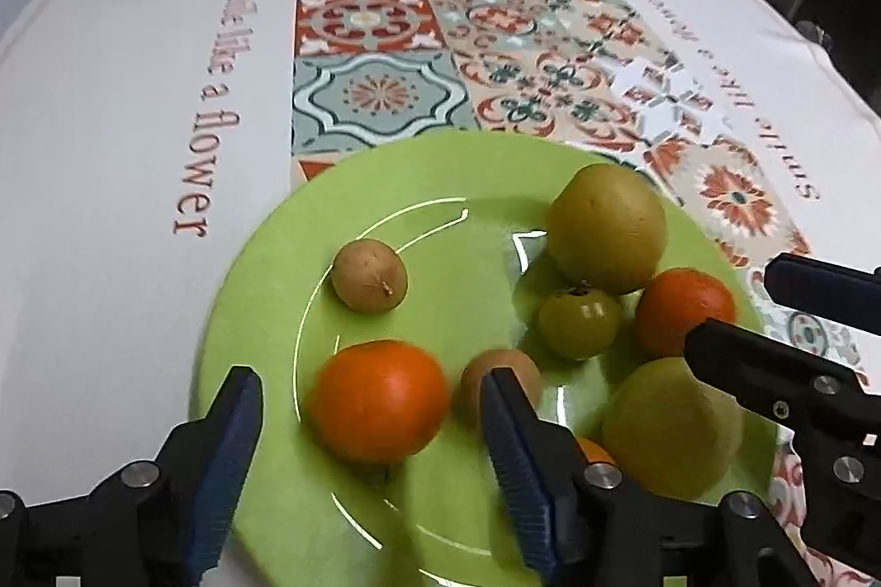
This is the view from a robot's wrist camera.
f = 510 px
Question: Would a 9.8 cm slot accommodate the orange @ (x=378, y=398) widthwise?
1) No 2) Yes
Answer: 2

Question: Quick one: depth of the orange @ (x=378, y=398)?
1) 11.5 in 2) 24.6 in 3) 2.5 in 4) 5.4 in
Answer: 4

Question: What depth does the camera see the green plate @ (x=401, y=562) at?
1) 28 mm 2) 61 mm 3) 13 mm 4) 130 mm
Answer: 4

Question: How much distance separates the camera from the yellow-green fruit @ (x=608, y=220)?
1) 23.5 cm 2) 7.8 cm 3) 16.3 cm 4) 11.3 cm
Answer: 3

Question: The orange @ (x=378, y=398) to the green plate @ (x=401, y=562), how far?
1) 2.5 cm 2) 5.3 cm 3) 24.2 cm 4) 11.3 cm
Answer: 2

